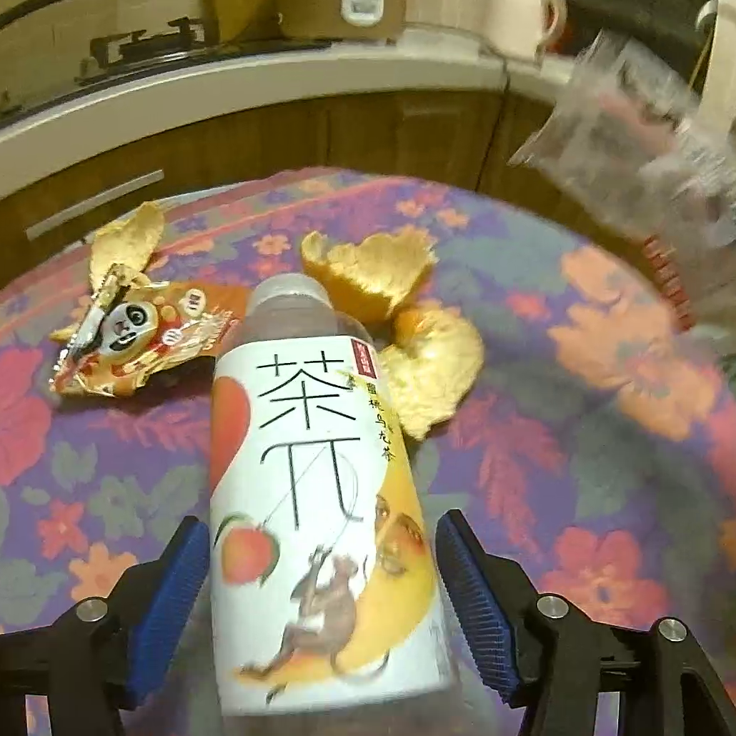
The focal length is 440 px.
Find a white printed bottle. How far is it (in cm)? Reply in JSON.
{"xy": [334, 662], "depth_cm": 8.1}
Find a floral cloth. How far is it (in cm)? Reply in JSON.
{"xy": [600, 456], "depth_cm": 18.6}
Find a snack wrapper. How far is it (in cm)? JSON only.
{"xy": [143, 326], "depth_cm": 21.2}
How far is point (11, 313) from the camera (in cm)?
26.3
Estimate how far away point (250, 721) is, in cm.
12.3
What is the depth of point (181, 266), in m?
0.281
